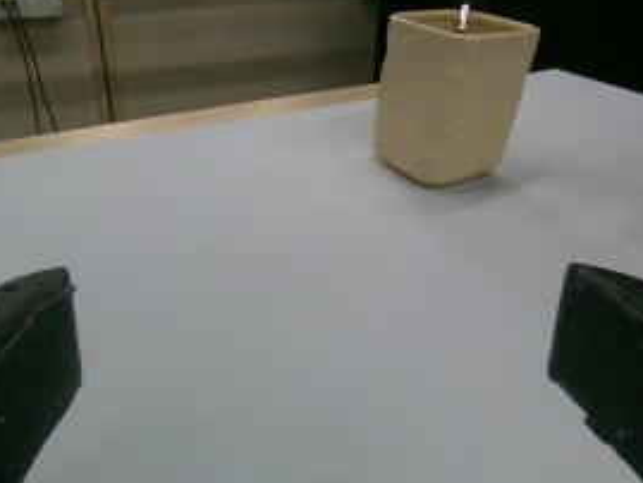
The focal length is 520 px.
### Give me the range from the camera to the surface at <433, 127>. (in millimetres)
370 mm

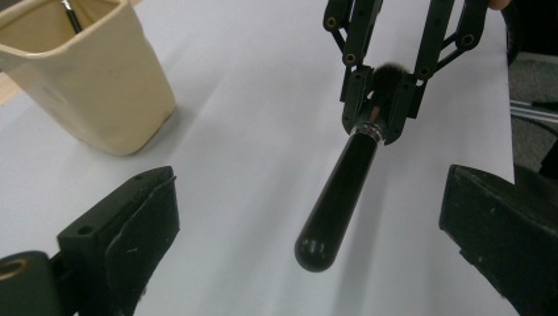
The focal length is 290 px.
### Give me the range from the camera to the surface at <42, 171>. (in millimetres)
255 mm

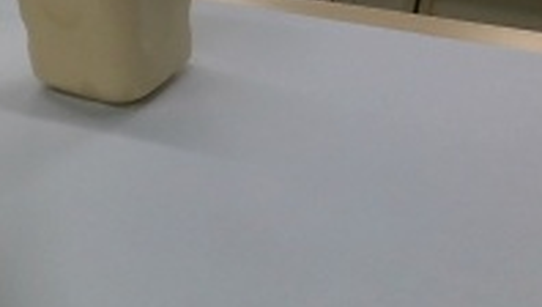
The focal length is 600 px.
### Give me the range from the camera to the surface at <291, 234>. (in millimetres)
254 mm

